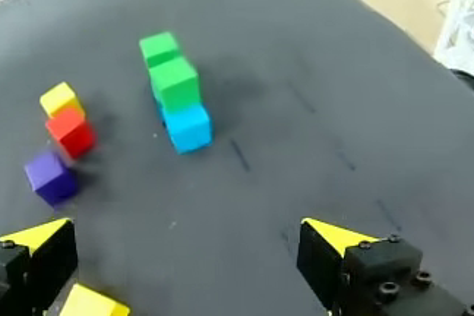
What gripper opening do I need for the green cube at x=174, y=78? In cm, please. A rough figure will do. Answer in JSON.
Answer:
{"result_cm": 3}
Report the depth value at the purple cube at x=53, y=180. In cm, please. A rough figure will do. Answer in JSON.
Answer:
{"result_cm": 22}
